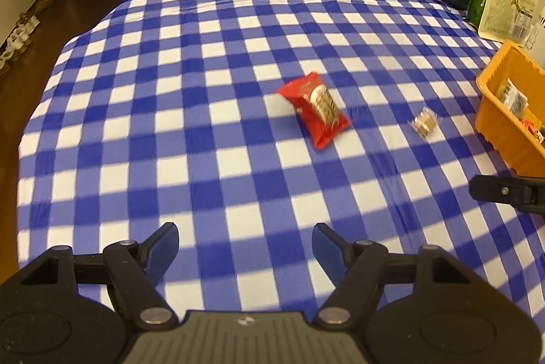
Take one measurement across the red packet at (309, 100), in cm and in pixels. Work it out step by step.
Physical size ≈ 6.6 cm
Opposite edges: (295, 79), (334, 136)
Size in the image = √((334 - 295)² + (136 - 79)²) = 69 px
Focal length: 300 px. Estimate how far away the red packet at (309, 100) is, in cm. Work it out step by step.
Depth = focal length · physical size / size in the image = 300 · 6.6 / 69 = 28.7 cm
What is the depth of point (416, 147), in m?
0.28
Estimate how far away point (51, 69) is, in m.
1.55
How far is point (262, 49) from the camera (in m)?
0.36
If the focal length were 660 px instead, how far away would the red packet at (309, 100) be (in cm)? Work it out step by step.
Depth = focal length · physical size / size in the image = 660 · 6.6 / 69 = 63.1 cm
